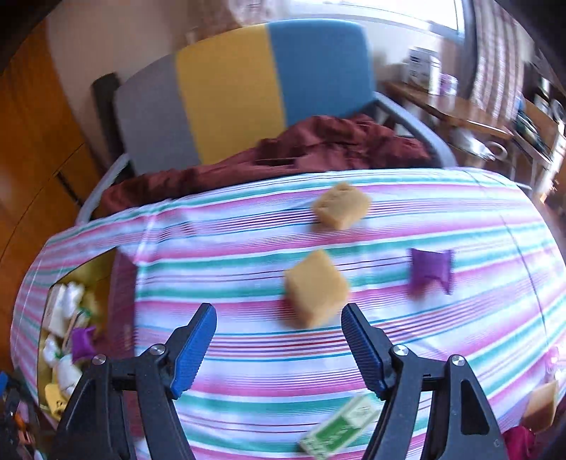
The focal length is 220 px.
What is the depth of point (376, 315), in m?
0.21
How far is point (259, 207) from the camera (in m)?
0.34
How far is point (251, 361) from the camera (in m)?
0.21
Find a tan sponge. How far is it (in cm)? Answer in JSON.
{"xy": [317, 289], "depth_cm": 21.0}
